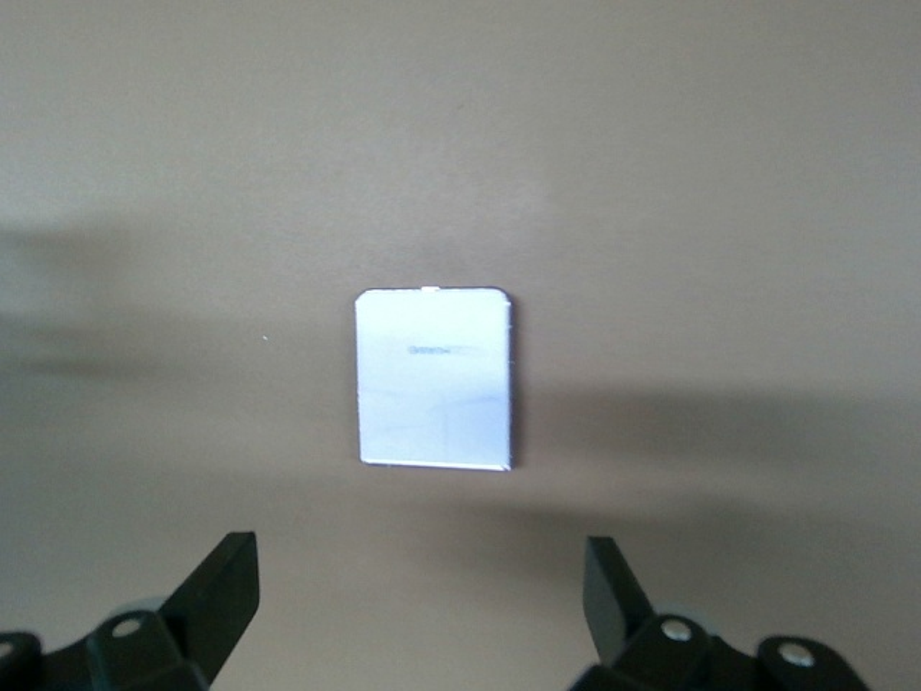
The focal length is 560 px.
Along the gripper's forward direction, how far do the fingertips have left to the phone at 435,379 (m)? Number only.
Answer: 0.101
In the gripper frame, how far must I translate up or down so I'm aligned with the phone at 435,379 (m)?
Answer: 0.034 up
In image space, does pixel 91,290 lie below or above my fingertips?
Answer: above
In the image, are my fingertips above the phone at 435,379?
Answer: no
